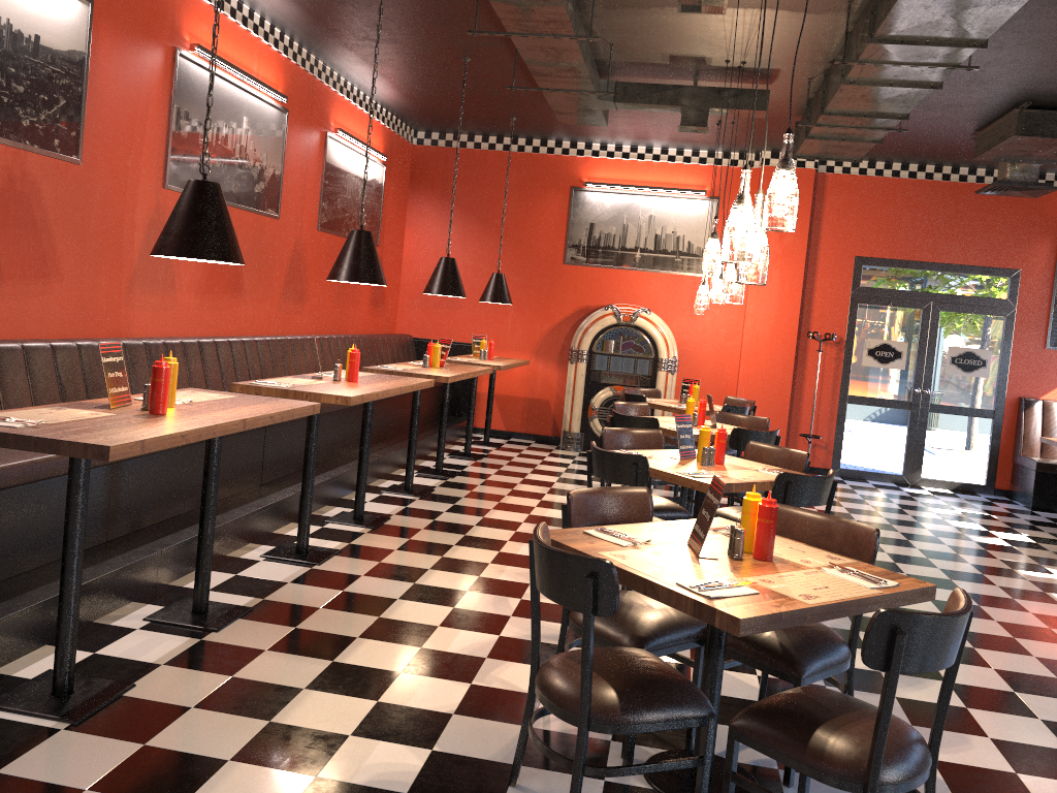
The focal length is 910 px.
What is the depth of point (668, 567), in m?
2.927
